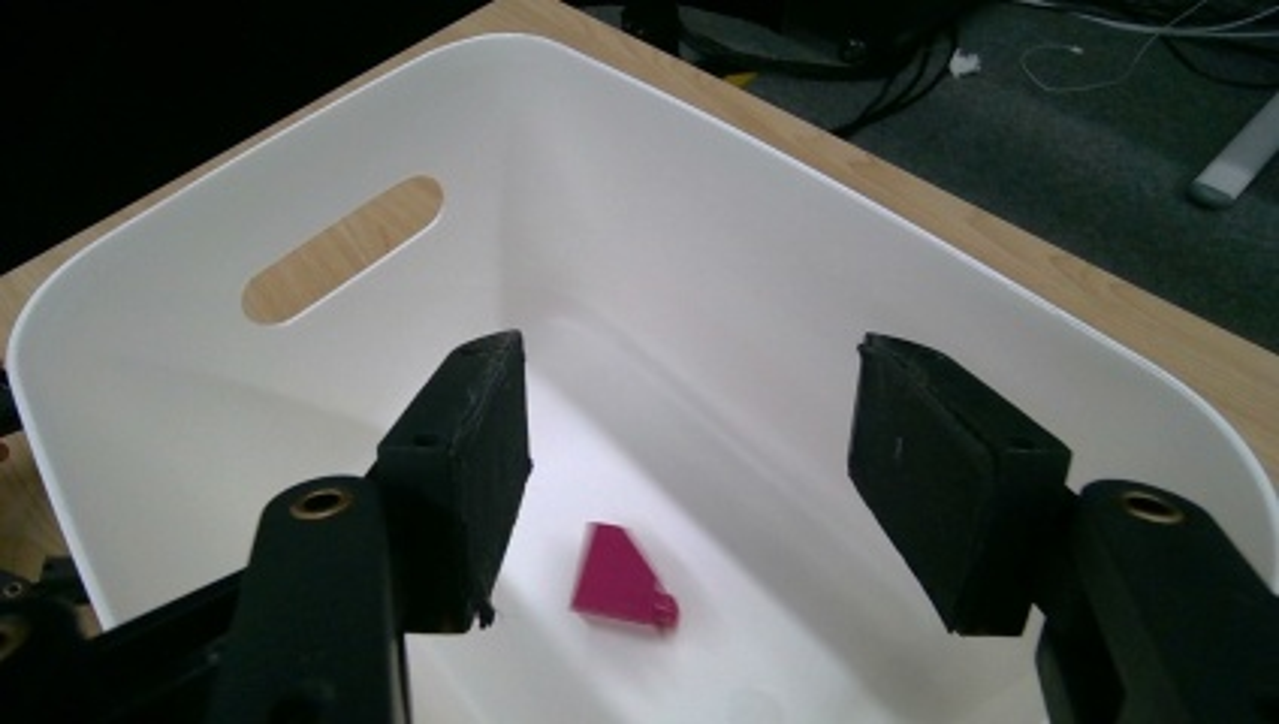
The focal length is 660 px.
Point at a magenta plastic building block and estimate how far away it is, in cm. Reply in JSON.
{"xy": [619, 592], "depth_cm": 23.8}
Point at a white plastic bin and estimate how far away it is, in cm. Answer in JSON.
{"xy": [695, 273], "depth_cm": 24.5}
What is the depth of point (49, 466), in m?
0.143
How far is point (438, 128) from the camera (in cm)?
23.9
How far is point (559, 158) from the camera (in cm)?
25.5
